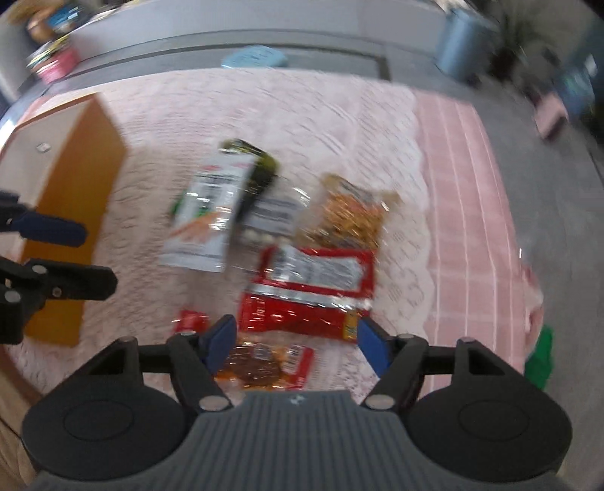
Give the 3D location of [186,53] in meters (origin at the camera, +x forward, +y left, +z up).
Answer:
(1.153, 0.603, 1.091)

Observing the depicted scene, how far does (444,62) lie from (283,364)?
1.605m

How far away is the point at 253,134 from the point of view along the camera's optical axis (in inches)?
14.37

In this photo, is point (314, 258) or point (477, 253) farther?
point (477, 253)

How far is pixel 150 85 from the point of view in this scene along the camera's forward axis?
1.385ft

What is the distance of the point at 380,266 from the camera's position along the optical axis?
298 mm

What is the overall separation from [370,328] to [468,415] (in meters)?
0.071

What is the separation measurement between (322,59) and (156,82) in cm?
96.9

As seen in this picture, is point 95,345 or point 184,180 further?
point 184,180

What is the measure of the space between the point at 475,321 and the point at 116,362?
1.101 ft

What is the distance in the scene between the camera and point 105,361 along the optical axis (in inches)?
2.69

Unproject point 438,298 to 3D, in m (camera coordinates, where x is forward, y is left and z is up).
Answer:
(0.285, -0.156, -0.049)

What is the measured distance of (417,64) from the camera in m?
1.133

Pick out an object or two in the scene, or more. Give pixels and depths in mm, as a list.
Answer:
- white stick-snack bag (206, 221): 260 mm
- orange snack bag (349, 217): 293 mm
- red packet (310, 291): 252 mm
- wooden box (76, 212): 246 mm
- small red-edged packet (264, 365): 243 mm

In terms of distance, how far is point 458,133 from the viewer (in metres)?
0.385

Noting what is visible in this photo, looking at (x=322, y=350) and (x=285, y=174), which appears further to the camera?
(x=285, y=174)

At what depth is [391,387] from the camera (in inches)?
2.50

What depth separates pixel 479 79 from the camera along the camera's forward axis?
111.1 centimetres
